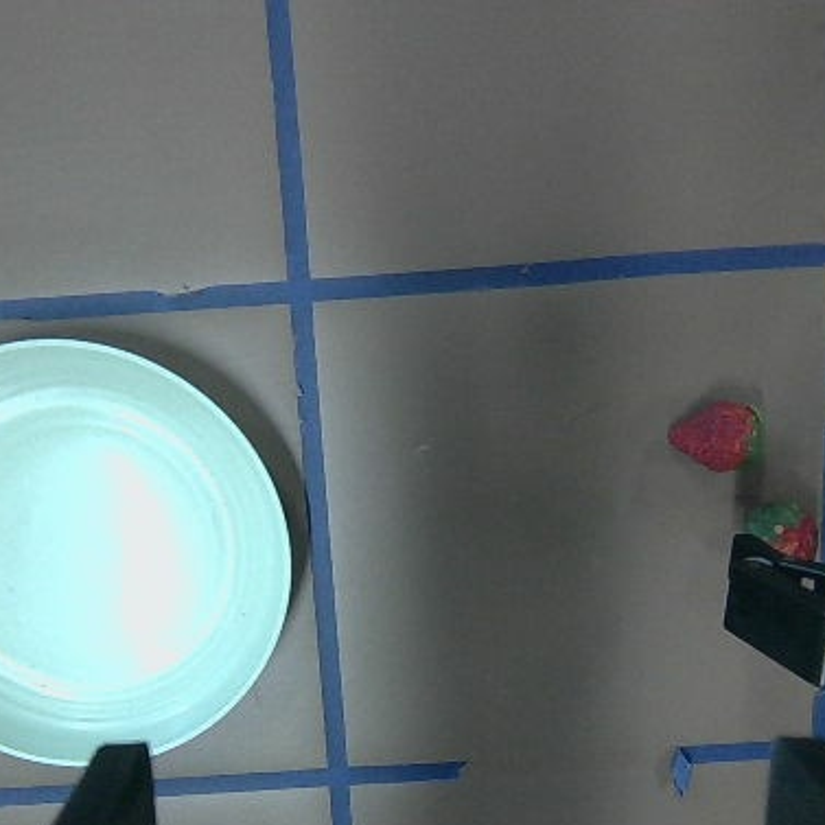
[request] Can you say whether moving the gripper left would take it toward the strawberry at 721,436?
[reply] no
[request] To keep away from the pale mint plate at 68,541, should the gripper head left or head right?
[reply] right
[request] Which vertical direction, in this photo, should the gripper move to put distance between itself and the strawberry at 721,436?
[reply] down
